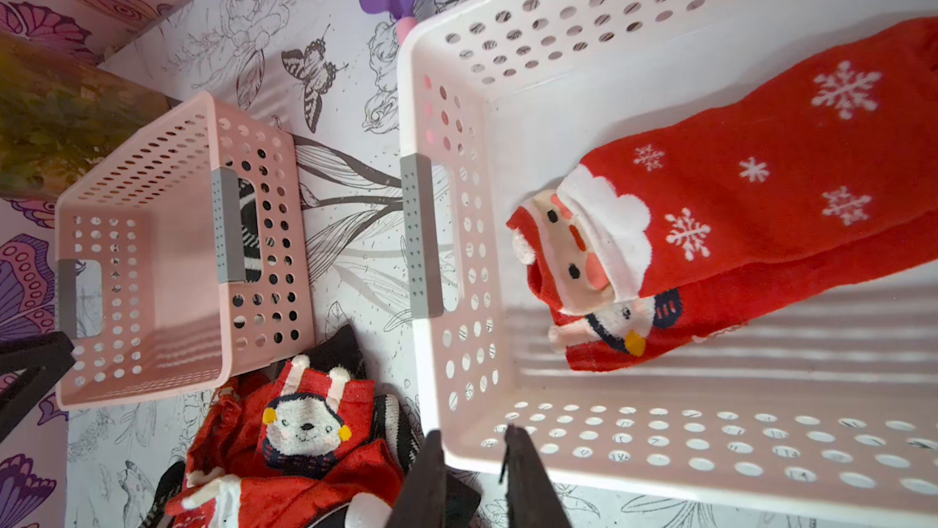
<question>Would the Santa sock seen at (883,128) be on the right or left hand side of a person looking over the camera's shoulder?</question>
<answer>Right.</answer>
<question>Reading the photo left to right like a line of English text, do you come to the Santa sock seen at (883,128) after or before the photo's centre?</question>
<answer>After.</answer>
